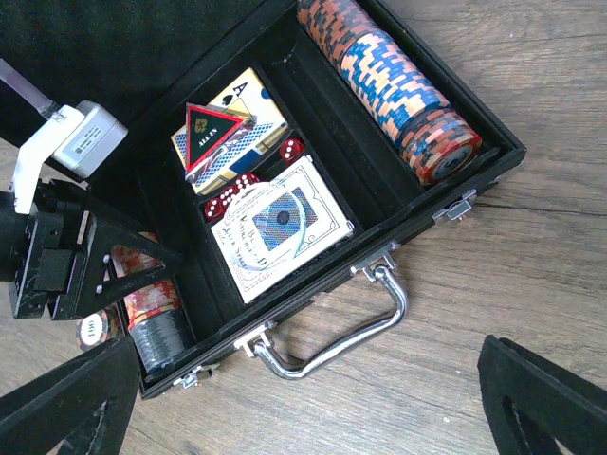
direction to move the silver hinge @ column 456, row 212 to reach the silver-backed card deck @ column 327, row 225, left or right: left
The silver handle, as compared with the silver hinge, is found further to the left in the image.
